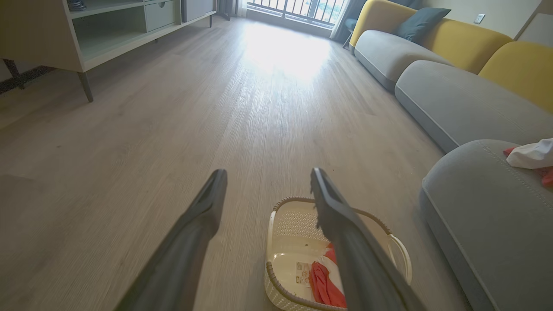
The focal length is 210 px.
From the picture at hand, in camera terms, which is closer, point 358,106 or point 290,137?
point 290,137

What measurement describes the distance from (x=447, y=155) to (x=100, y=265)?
39.64 inches

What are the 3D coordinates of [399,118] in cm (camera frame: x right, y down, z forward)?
(86.0, -20.4, 142.7)

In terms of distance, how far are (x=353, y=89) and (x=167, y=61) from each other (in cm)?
139.7

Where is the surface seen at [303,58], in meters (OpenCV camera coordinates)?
(0.285, -0.900, 2.098)

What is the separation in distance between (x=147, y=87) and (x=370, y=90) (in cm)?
164.2

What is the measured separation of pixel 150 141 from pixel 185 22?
1222 millimetres

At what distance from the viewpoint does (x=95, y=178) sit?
2.070 feet

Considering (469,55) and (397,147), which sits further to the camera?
(469,55)

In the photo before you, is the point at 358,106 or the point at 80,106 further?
the point at 358,106

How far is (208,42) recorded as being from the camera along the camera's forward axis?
6.285ft

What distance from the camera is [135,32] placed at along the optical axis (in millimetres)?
1156

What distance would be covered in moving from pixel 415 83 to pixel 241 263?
1603 mm

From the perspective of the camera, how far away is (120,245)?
0.504 meters

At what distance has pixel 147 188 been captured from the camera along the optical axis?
641 millimetres

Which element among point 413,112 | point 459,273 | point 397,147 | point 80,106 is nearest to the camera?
point 459,273

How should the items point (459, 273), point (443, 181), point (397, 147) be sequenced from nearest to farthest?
1. point (459, 273)
2. point (443, 181)
3. point (397, 147)

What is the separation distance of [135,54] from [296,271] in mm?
1627

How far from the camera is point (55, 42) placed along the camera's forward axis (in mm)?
718

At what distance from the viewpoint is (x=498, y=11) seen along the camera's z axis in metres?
1.759

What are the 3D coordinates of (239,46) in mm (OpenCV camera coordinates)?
(-333, -977, 1996)

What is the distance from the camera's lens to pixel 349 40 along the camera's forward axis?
2954mm

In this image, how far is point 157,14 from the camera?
1.233 meters
